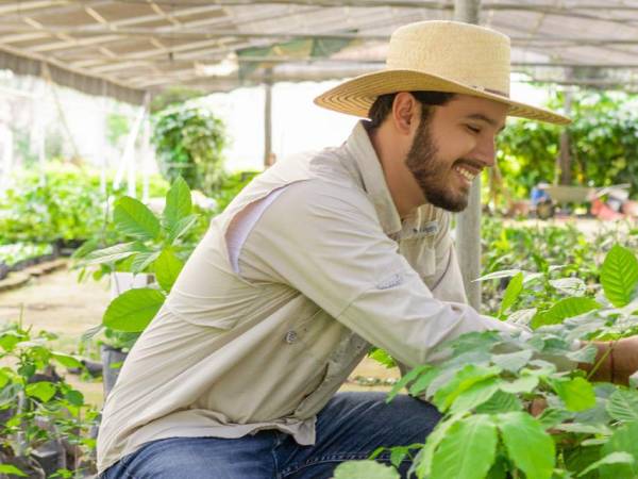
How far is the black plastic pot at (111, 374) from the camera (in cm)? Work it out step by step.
Edges: (124, 351), (104, 398)
Physical span ≈ 15.1 cm
Span in the image = sqrt((124 - 104)^2 + (398 - 351)^2) = 51 px
Focal length ≈ 1070 px
Distance = focal length * physical span / span in the image = 1070 * 15.1 / 51 = 316.8 cm
